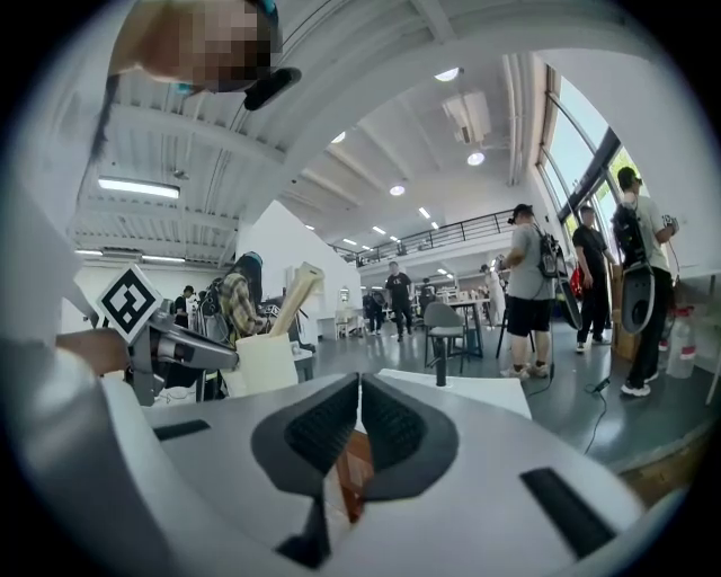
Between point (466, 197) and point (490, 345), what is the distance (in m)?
6.016

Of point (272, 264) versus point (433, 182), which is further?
point (433, 182)

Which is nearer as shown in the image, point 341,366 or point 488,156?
point 341,366

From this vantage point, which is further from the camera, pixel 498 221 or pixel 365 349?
pixel 498 221

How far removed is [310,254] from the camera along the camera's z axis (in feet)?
14.307

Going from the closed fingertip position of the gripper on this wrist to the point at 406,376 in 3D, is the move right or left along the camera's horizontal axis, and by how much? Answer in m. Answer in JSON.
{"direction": "right", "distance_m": 0.217}

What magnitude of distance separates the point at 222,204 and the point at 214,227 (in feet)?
1.685

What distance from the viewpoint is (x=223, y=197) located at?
202.3cm

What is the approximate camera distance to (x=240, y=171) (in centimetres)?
164.5

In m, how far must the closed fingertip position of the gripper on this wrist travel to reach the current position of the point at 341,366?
2.387

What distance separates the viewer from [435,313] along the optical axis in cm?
177.4

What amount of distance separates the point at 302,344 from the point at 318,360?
1.180ft

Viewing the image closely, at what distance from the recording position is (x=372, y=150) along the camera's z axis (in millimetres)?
5154

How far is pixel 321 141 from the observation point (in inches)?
50.84

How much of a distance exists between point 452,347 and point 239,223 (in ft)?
13.582

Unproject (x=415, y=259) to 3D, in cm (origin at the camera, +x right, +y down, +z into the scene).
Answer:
(209.5, -125.6, 665.9)

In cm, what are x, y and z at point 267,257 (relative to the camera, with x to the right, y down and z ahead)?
(-203.3, -70.4, 328.5)

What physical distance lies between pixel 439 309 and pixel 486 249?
5.083 m

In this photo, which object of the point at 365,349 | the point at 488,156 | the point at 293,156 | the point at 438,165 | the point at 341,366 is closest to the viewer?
the point at 293,156

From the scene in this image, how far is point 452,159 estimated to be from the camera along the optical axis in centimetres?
508.7

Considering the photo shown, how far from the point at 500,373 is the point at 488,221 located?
594.3cm

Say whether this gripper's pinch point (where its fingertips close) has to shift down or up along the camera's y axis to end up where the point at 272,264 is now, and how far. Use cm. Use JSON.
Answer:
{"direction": "up", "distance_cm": 62.2}

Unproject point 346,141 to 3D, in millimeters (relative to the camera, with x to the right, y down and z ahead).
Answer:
(-585, -5121, 4700)

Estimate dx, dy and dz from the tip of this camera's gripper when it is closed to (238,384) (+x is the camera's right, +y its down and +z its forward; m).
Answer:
(-0.183, 0.090, 0.097)

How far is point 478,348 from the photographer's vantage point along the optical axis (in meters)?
2.084

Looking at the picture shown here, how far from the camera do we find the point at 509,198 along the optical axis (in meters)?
4.626

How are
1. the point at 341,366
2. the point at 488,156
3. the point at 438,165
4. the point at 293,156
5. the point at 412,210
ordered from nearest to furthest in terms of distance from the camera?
1. the point at 293,156
2. the point at 341,366
3. the point at 488,156
4. the point at 438,165
5. the point at 412,210
